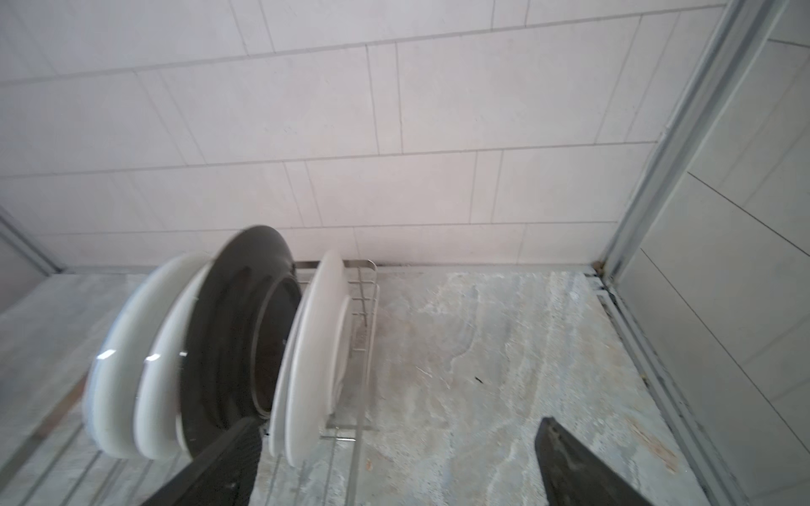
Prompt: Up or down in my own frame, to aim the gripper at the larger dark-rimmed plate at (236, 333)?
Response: down

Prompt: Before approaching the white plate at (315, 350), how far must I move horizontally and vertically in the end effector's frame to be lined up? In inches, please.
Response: 2.2 inches left; 2.4 inches down

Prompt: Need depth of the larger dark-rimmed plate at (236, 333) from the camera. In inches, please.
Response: 8.8 inches

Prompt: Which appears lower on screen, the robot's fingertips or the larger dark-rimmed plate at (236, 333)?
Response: the robot's fingertips

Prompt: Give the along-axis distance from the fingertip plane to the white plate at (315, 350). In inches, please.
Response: 4.4 inches

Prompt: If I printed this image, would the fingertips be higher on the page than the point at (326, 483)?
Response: yes

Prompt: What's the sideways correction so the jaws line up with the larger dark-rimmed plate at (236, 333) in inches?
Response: 4.7 inches left

